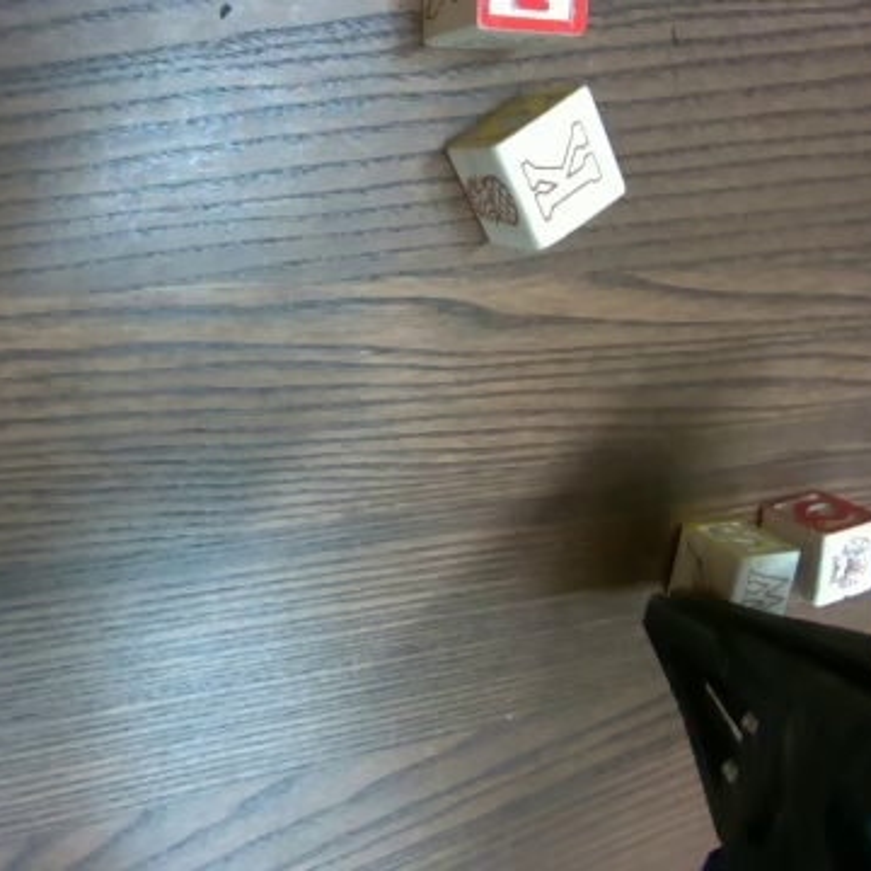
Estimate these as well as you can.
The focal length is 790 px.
Input: If a person has spotted the small cube located at (535, 160), is looking leftward in the picture the right advice for finding the pale block located at (734, 567)?
Output: no
Input: If this photo were flipped horizontally, left to right, would the small cube located at (535, 160) be on the right or left side of the pale block located at (734, 567)?
Output: right
